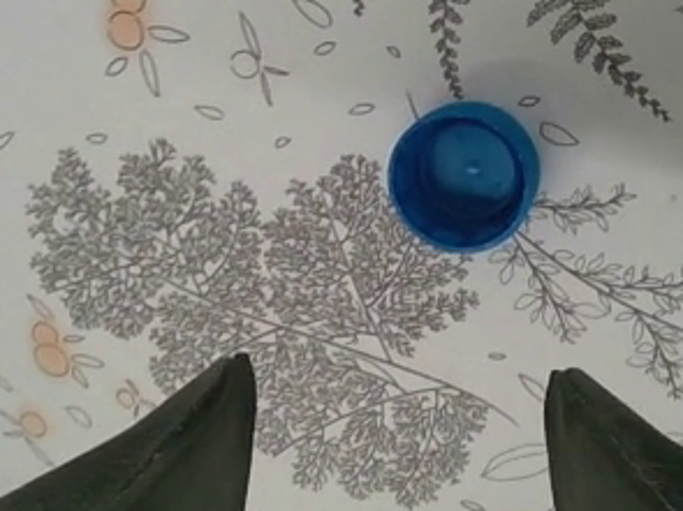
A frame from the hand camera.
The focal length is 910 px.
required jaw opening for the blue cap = 3cm.
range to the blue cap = 19cm.
